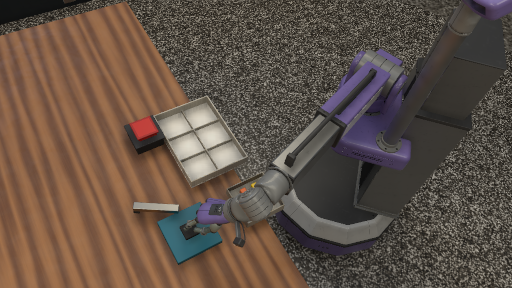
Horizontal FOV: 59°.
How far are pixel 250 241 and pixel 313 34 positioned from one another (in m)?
1.970

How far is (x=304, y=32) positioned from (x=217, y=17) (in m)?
0.578

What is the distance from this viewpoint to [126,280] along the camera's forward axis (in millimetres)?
1221

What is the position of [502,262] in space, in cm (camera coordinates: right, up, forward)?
(119.9, -57.6, 220.4)

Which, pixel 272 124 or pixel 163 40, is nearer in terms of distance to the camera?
pixel 272 124

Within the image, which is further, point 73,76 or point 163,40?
point 163,40

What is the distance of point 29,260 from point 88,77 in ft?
2.179

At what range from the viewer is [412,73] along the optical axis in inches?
64.15

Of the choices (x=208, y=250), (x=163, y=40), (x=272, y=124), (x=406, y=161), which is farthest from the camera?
(x=163, y=40)

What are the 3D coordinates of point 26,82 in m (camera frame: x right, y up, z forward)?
(-0.788, 0.211, 1.555)

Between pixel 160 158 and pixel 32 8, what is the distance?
1.887 meters

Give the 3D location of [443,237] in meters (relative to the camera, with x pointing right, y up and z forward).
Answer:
(0.929, -0.463, 2.245)

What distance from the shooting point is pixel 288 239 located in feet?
7.058

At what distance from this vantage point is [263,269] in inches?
50.35

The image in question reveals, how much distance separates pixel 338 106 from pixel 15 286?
3.246ft

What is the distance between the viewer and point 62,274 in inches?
47.72

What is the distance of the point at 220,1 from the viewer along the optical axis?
10.020 feet

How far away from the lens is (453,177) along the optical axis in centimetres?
245.4

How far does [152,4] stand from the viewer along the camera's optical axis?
2965 millimetres

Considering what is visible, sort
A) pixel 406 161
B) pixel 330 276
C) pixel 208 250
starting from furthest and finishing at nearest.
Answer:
pixel 330 276
pixel 406 161
pixel 208 250

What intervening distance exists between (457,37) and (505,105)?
1980 millimetres

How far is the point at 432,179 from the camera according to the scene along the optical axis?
7.978 ft
